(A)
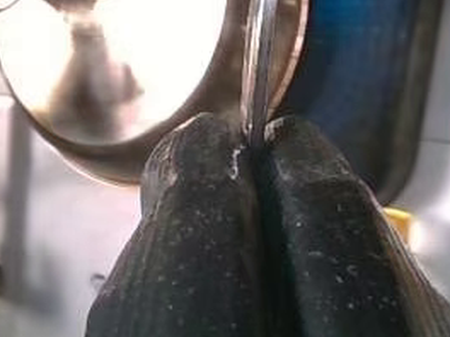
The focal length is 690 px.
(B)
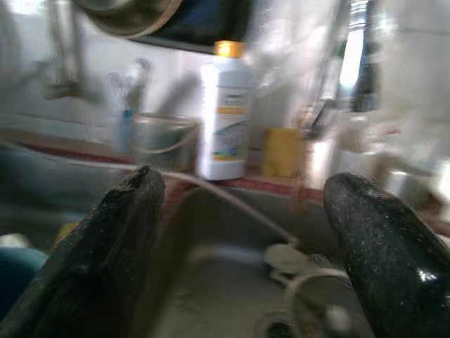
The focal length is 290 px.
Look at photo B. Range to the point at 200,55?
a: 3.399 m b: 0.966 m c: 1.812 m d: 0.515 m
d

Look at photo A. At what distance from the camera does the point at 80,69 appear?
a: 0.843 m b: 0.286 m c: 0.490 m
c

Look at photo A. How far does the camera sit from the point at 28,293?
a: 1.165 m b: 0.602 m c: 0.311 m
b

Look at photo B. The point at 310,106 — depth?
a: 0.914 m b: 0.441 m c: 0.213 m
b

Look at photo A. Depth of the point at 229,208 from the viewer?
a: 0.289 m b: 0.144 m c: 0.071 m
c

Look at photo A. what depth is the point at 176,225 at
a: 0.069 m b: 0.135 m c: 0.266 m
a

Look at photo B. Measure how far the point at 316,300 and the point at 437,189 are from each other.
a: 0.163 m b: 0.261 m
b

